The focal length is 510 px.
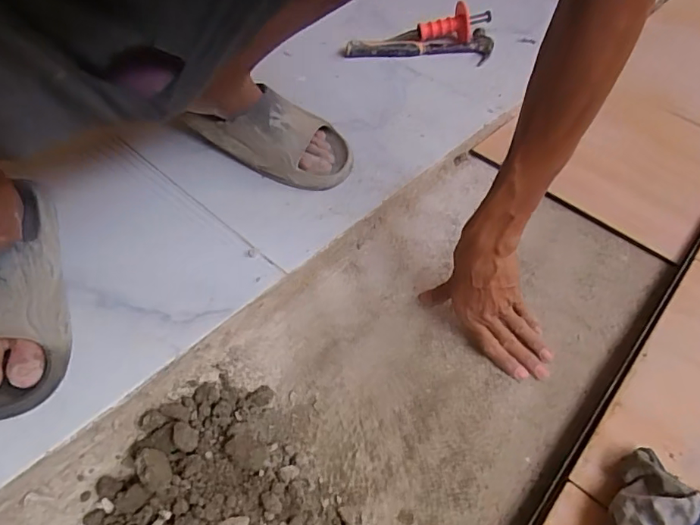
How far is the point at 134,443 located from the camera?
1.716ft

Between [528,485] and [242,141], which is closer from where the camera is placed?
[528,485]

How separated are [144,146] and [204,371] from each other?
40.0cm

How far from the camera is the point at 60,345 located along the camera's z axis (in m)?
0.51

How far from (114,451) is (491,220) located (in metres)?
0.45

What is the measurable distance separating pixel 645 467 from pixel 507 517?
5.41 inches

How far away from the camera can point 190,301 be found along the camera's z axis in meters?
0.58

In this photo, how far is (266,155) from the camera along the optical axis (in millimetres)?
696

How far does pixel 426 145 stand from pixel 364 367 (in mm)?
384

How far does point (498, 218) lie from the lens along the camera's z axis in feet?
1.71

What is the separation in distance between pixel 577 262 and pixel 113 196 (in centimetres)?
64.4

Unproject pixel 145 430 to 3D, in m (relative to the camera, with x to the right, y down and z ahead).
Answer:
(-0.209, 0.172, 0.521)

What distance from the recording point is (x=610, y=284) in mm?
713

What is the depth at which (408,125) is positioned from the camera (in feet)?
2.74

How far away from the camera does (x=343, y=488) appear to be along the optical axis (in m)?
0.51

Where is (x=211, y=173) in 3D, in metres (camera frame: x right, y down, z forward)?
(-0.203, -0.130, 0.749)

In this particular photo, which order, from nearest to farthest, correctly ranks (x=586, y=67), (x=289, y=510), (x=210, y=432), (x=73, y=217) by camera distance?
(x=586, y=67), (x=289, y=510), (x=210, y=432), (x=73, y=217)

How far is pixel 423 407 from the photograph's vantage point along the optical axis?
570 millimetres

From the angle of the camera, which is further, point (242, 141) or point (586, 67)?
point (242, 141)

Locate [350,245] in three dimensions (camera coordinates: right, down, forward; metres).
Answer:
(0.001, -0.024, 0.716)

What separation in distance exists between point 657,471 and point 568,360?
6.72 inches

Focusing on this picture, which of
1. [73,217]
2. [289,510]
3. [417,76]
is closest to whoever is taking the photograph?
[289,510]
